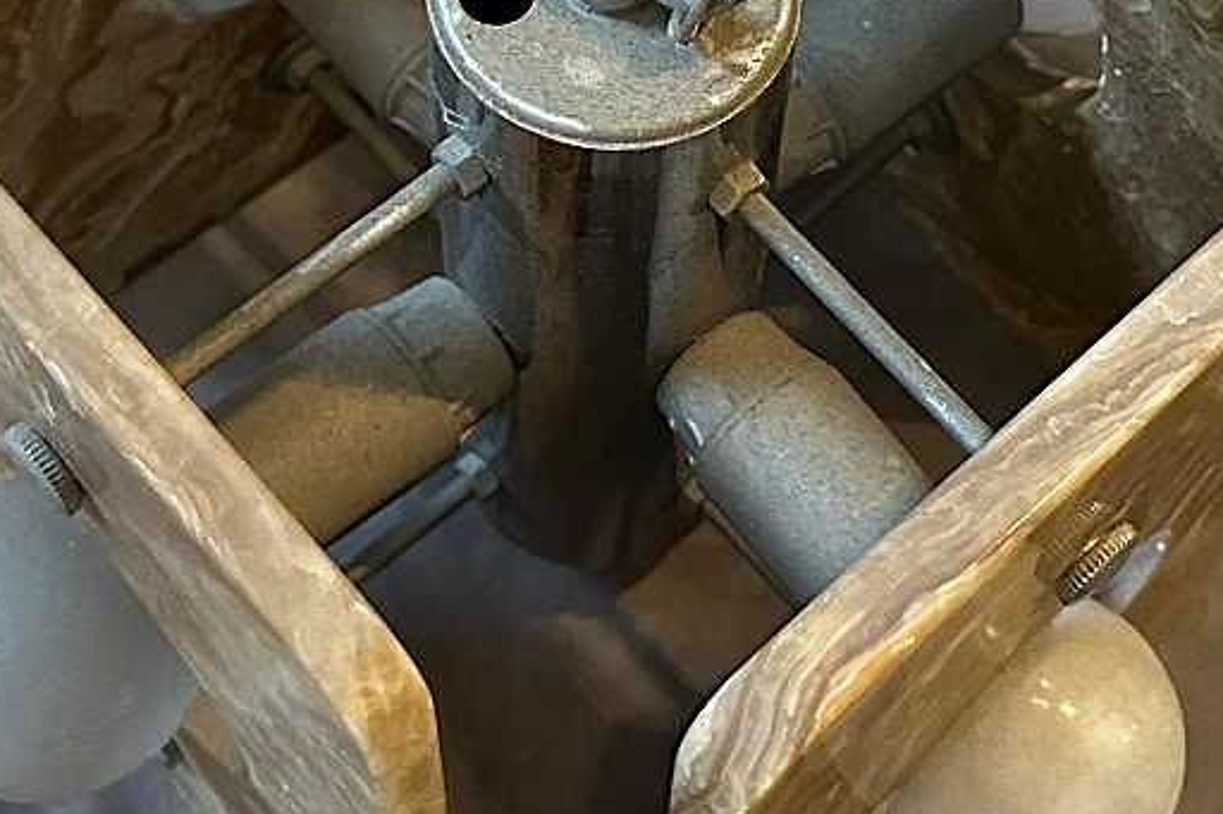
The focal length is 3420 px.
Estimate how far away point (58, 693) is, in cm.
49.4
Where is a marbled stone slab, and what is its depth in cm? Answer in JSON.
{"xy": [156, 509], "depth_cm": 43.5}
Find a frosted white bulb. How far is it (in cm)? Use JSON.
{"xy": [22, 650], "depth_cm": 49.0}
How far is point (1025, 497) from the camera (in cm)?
43.4
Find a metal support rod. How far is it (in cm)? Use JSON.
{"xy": [328, 261], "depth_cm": 49.0}
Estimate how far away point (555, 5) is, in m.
0.463
